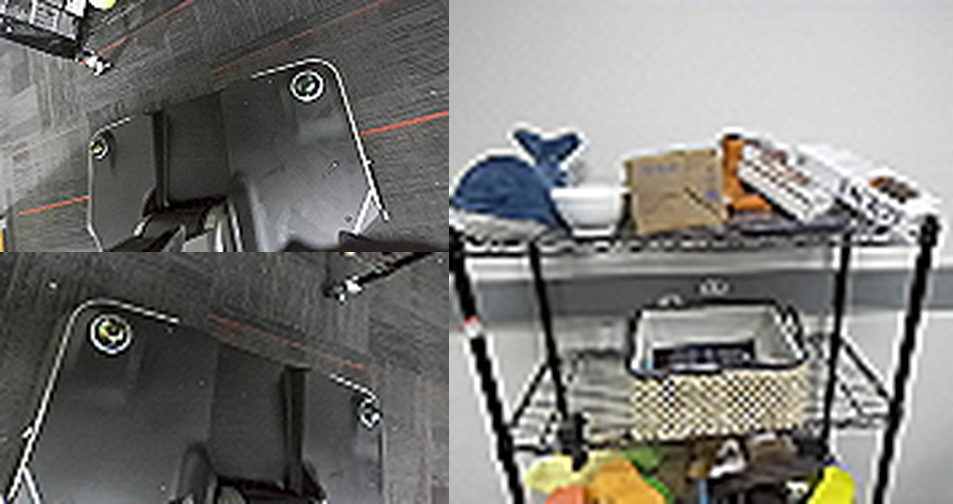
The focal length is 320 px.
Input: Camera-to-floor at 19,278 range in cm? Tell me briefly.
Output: 65.0 cm or so.
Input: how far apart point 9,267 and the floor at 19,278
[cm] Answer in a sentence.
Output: It comes to 2.6 cm.
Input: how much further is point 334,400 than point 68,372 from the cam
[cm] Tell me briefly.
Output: 22.4 cm more distance.
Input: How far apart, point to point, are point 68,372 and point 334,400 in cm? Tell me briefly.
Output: Close to 48.9 cm.
